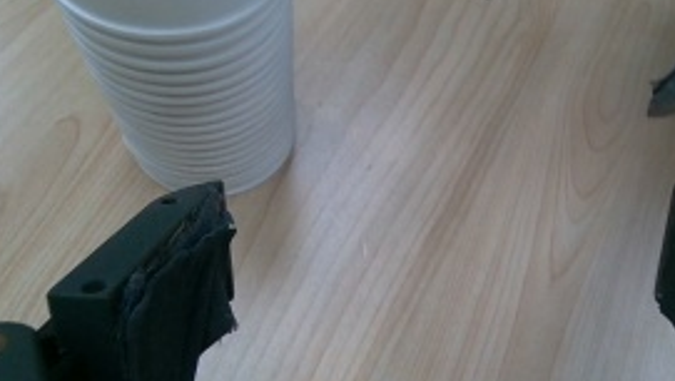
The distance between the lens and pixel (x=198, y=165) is 21.7cm.
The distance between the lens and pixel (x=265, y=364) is 20.5cm.
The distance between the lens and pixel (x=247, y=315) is 21.4cm.
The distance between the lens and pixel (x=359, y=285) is 22.1cm.
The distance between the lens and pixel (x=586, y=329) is 21.5cm.
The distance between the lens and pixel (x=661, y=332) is 21.6cm.
